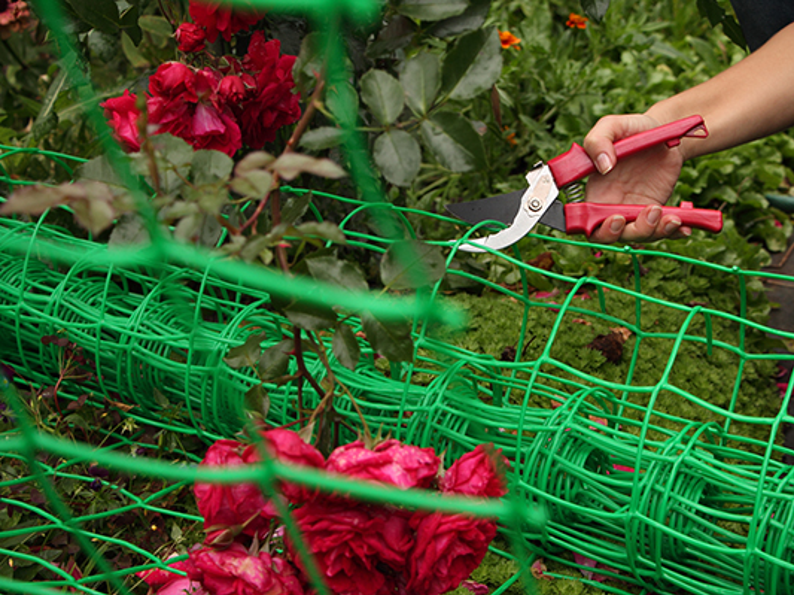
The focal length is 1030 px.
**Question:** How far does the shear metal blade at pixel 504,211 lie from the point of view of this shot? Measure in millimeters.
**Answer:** about 762 millimeters

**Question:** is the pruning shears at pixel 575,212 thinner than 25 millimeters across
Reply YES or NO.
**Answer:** NO

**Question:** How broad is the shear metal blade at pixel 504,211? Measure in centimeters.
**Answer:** about 2.2 centimeters

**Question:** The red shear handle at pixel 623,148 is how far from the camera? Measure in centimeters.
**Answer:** about 76.9 centimeters

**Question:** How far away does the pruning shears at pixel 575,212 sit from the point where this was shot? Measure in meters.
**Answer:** about 0.763 meters

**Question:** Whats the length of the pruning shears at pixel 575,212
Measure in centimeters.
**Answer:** about 19.9 centimeters

